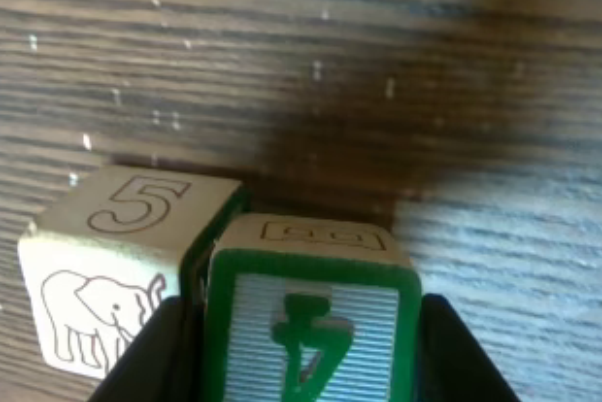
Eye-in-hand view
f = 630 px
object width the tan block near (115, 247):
1.5 in
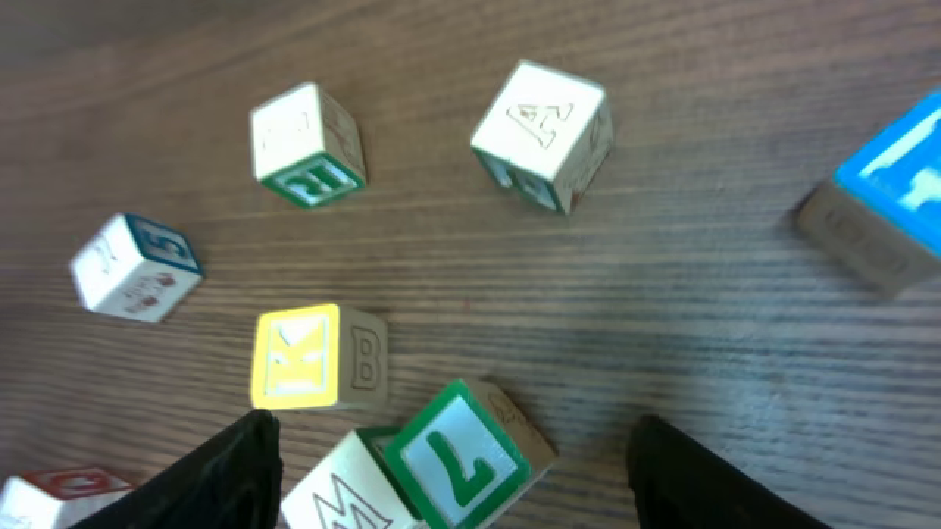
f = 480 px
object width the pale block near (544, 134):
1.5 in
